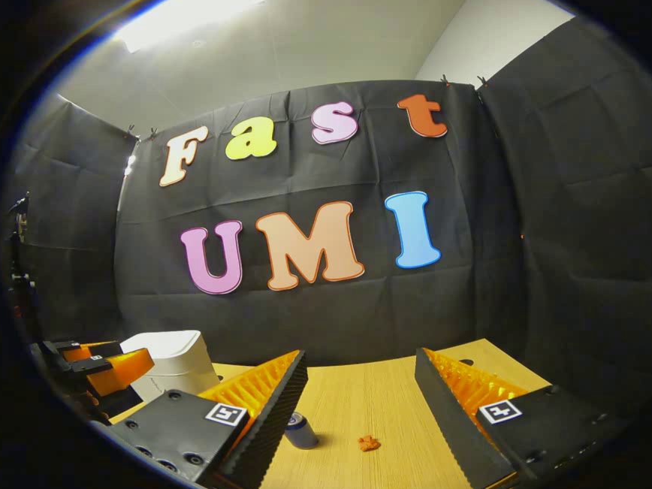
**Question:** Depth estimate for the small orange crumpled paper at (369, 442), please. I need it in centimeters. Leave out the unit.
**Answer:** 36.4

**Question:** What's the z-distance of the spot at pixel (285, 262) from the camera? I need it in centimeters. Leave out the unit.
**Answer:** 96.1

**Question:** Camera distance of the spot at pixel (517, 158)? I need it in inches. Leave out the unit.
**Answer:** 32.1

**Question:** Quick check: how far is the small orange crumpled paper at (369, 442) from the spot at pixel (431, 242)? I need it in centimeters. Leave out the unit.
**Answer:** 82.0

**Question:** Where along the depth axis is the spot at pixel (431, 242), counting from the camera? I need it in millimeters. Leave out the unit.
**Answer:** 914

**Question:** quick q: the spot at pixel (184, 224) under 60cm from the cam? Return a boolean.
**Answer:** false

